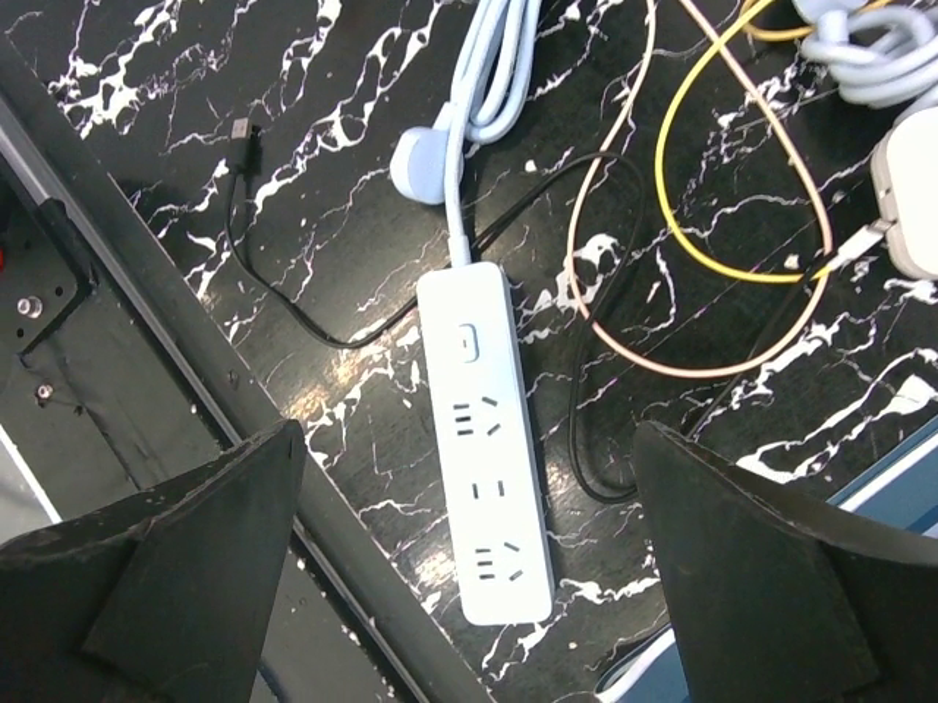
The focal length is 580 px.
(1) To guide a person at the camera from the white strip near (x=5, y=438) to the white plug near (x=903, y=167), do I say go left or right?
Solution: right
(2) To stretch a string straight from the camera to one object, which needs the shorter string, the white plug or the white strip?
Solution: the white plug
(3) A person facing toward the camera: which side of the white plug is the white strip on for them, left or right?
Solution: right
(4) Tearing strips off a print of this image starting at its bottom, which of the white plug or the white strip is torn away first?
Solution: the white strip
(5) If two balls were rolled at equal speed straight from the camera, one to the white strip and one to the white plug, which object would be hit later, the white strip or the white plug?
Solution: the white strip
